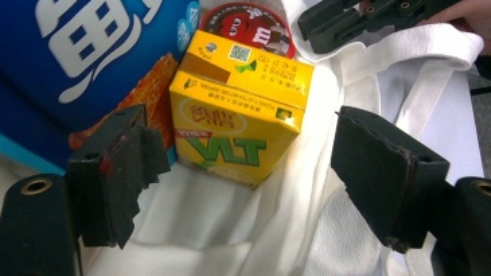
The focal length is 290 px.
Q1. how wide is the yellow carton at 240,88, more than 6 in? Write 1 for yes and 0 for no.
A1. 0

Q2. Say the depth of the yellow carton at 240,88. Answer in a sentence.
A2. Relative to the camera, the yellow carton at 240,88 sits at a depth of 13.8 cm.

